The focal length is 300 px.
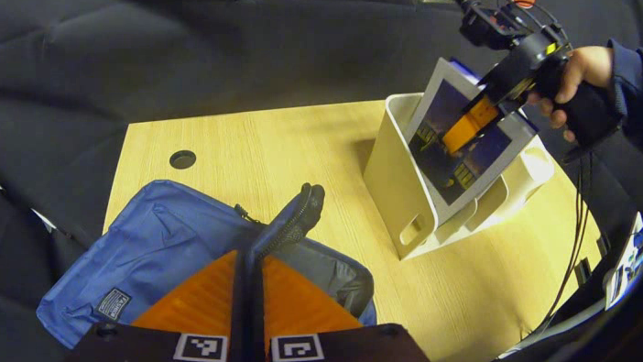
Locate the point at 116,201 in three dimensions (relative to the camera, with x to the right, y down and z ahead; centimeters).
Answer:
(-39.6, 6.1, 47.8)

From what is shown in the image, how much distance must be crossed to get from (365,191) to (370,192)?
12mm

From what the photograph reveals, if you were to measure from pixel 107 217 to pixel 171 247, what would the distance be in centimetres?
23.8

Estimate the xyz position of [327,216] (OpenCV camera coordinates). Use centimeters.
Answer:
(1.3, 7.4, 53.6)

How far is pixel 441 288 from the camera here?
469mm

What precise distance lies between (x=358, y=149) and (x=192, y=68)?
1.349 ft

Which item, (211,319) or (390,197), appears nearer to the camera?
(211,319)

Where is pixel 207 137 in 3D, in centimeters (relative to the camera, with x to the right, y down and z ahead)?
(-25.7, -11.1, 62.0)

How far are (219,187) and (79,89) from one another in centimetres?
38.0

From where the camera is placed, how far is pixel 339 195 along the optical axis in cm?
57.4

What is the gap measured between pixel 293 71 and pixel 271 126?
0.160m

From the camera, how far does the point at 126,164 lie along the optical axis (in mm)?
536

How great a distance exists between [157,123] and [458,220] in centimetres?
70.1

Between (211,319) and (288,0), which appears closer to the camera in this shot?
(211,319)

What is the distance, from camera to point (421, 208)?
435mm

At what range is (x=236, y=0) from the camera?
386 millimetres

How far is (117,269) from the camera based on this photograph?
0.282 metres

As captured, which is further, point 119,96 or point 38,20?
point 119,96

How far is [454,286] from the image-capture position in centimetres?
47.4

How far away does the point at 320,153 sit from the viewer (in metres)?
0.636

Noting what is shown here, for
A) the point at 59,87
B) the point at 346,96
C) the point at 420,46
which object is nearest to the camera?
the point at 59,87

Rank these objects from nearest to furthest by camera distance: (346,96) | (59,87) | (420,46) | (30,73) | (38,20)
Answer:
(38,20) < (30,73) < (59,87) < (420,46) < (346,96)

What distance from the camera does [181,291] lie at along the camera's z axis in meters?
0.099
